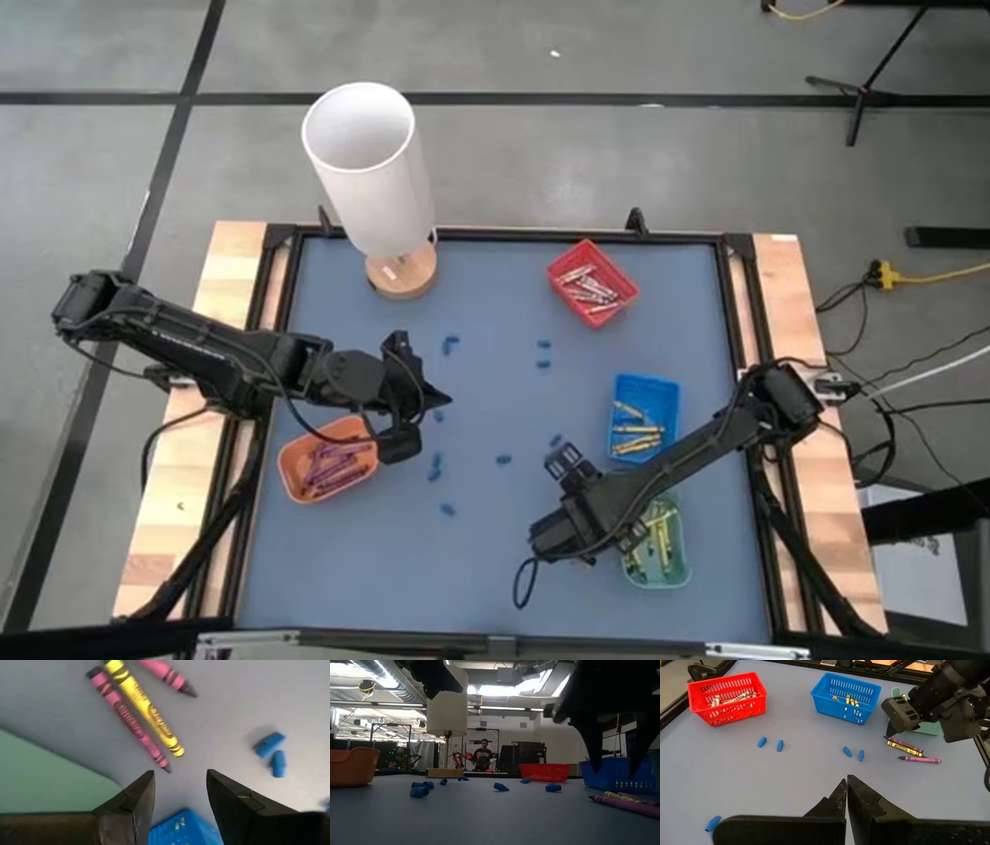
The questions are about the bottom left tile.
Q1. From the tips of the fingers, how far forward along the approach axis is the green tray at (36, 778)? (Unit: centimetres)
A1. approx. 1.7 centimeters

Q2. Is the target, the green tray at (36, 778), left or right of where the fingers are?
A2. left

